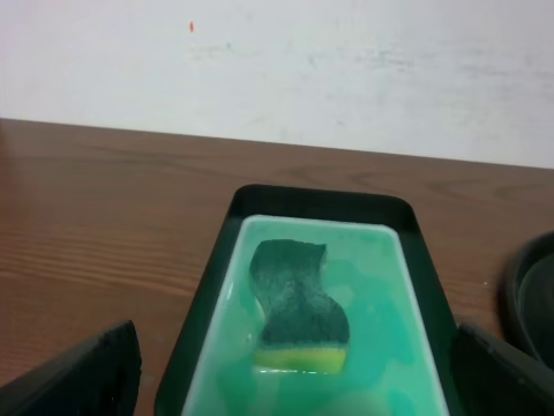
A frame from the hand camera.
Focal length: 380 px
remaining fingertip advance to the sponge at column 305, row 336, in cm?
12.0 cm
Looking at the image, how far left or right of the fingertips is the sponge at column 305, row 336, in cm?
right: 0.7 cm
